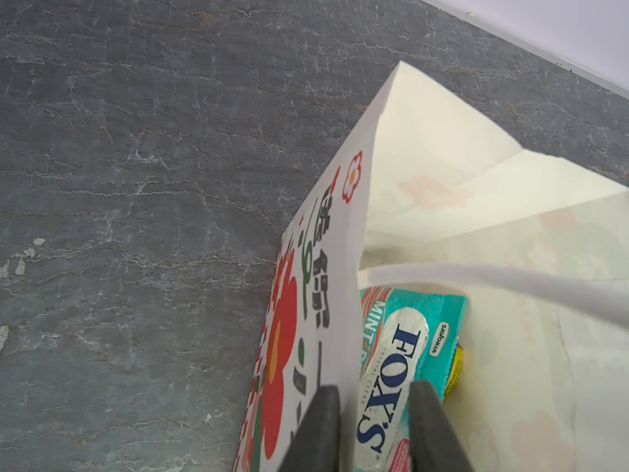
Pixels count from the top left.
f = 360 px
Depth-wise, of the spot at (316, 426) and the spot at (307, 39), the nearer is the spot at (316, 426).
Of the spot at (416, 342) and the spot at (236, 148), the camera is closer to the spot at (416, 342).
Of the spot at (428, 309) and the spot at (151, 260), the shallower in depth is the spot at (428, 309).
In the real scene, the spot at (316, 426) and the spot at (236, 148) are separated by 33 cm, point to point.
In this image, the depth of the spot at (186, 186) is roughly 36 cm.
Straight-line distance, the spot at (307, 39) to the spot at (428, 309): 32 cm.
